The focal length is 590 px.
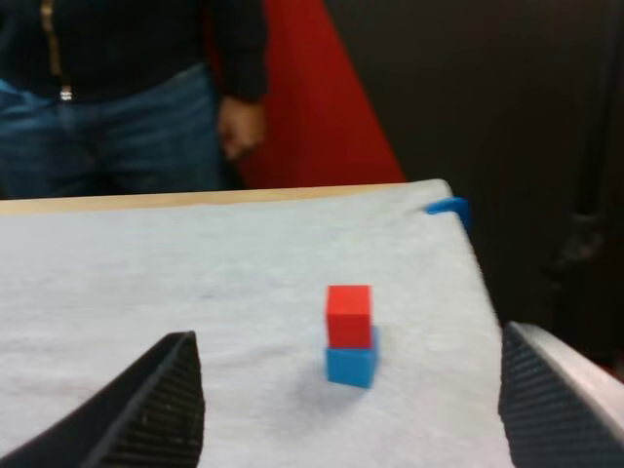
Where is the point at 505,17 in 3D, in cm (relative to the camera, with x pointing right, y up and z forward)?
(35.6, 43.2, 114.3)

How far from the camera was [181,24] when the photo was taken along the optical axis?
916mm

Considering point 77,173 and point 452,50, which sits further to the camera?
point 452,50

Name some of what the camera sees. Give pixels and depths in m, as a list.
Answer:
- blue cube (351,363): 0.513 m
- person (108,98): 0.907 m
- red cube (347,313): 0.493 m

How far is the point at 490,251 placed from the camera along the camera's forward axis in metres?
1.365

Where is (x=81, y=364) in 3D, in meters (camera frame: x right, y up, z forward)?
(-0.224, -0.114, 0.564)

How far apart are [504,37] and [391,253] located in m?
0.685

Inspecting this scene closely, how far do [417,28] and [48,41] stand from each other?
2.227 feet

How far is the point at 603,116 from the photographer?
738 millimetres

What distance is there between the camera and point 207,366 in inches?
21.85

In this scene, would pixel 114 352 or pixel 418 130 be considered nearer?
pixel 114 352

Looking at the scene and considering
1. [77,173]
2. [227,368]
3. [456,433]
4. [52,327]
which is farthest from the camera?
[77,173]

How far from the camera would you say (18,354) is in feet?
1.898

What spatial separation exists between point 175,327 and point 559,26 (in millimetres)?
958

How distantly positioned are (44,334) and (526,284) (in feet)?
3.541

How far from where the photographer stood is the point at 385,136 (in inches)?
51.35

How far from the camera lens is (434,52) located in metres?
1.196

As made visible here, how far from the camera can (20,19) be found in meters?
0.821
